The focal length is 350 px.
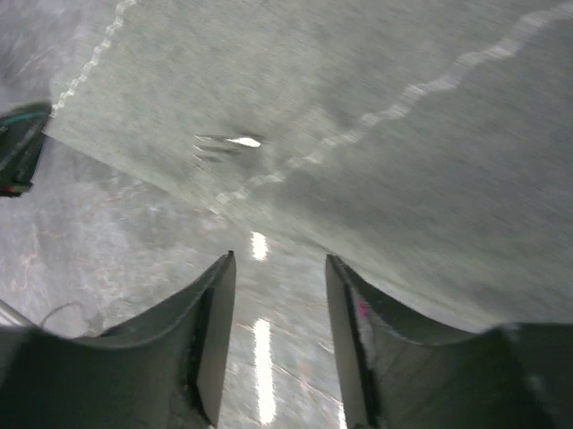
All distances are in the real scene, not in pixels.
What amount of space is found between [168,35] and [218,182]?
10.5 cm

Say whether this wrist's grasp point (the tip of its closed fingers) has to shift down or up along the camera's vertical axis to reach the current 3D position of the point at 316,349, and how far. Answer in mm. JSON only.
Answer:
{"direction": "down", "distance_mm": 69}

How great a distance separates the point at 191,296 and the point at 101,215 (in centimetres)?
29.5

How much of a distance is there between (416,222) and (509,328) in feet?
0.479

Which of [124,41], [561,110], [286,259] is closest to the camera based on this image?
[561,110]

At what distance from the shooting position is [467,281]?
16.8 cm

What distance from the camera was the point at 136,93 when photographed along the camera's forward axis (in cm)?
27.0

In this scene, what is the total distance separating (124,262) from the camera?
344 millimetres

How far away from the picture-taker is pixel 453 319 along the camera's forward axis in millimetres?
177

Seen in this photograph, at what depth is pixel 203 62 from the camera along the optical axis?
0.736ft

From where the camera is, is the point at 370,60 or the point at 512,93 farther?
the point at 370,60

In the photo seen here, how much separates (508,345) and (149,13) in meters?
0.282

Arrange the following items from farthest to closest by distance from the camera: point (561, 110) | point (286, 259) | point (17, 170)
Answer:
point (17, 170) > point (286, 259) > point (561, 110)

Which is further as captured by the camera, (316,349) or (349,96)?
(316,349)

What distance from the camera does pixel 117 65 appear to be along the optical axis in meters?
0.274

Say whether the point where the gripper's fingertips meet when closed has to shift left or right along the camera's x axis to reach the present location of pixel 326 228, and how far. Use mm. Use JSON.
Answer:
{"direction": "right", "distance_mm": 26}

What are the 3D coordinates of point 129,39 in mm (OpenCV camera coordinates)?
(-116, -131, 259)

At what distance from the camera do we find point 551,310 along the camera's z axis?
0.152 m

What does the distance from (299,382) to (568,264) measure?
181mm

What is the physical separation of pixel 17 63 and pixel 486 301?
47.2cm

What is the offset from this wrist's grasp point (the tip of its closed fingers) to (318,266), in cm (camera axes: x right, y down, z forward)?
(2.2, 1.1, 6.6)

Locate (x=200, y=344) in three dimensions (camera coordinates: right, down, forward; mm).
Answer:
(-21, 33, 88)

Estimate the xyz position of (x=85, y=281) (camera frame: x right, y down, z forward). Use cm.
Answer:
(-23.4, 7.8, 40.7)

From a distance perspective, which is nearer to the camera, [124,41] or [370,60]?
[370,60]

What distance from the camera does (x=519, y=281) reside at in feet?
0.512

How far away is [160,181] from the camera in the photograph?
28.0cm

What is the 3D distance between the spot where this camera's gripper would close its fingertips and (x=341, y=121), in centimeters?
8.1
